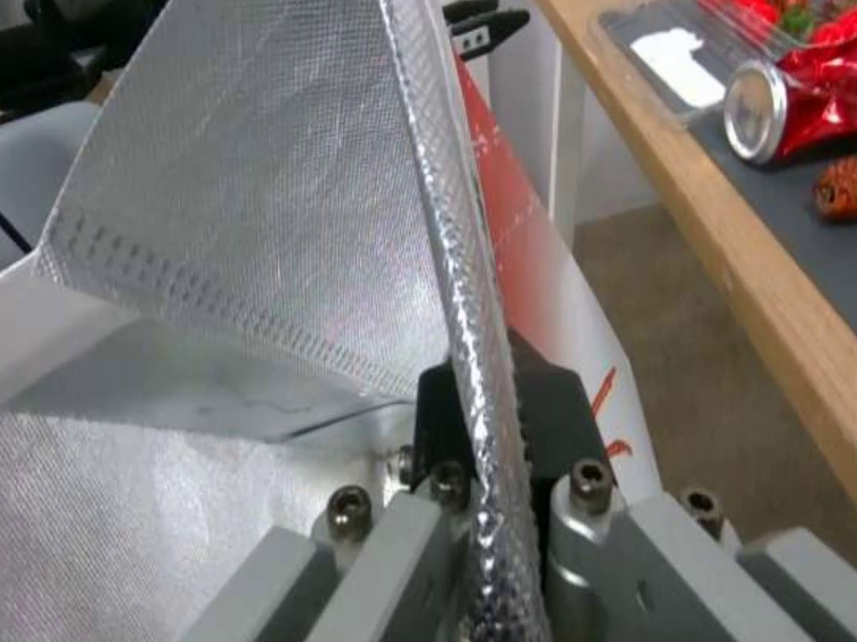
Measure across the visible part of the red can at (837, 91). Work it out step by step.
True span: about 5.7 cm
Endpoints: (822, 46), (852, 133)
Span in pixels = sqrt((852 - 822)^2 + (133 - 46)^2) = 92 px
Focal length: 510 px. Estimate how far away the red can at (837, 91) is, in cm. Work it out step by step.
Depth = focal length * true span / span in pixels = 510 * 5.7 / 92 = 31.6 cm
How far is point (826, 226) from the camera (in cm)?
31.0
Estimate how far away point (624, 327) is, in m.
1.299
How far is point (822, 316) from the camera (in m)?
0.269
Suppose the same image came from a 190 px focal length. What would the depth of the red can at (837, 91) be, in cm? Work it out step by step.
Depth = focal length * true span / span in pixels = 190 * 5.7 / 92 = 11.8 cm
